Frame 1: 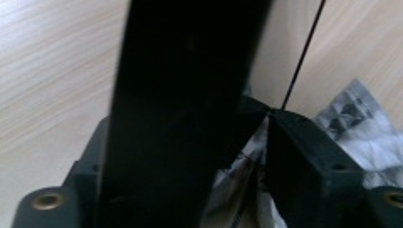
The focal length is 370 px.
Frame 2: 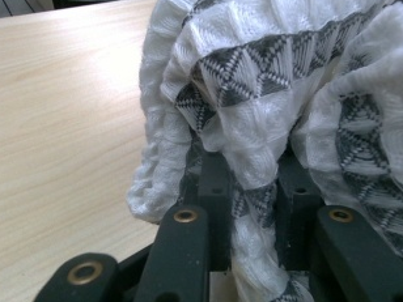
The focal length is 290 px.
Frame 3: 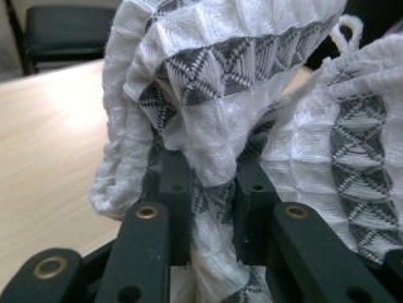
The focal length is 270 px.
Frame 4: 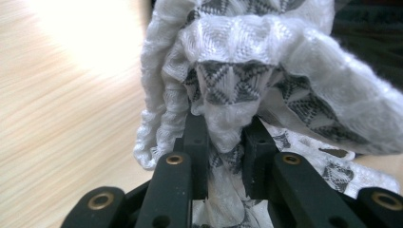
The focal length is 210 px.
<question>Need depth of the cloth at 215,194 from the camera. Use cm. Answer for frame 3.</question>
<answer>8.8cm</answer>
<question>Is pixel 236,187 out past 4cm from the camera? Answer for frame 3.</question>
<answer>Yes</answer>
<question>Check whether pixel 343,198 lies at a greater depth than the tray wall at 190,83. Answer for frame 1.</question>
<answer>Yes</answer>
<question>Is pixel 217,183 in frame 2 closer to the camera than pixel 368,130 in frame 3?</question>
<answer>Yes</answer>
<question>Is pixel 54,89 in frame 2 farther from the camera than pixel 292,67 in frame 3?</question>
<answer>Yes</answer>
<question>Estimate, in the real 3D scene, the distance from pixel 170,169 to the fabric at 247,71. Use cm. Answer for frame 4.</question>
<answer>4.0cm</answer>
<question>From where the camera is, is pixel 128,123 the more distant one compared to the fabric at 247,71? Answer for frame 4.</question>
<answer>Yes</answer>
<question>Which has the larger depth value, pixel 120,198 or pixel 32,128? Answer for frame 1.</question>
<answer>Pixel 32,128</answer>
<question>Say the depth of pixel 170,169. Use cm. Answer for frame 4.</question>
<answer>6.4cm</answer>
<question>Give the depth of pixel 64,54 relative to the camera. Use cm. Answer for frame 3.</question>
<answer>91.5cm</answer>
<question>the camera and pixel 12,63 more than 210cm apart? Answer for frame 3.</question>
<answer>No</answer>
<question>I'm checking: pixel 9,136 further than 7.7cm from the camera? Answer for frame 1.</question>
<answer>Yes</answer>
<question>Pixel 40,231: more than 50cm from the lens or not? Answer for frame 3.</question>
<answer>No</answer>
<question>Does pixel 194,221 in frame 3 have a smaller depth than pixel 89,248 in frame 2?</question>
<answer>Yes</answer>
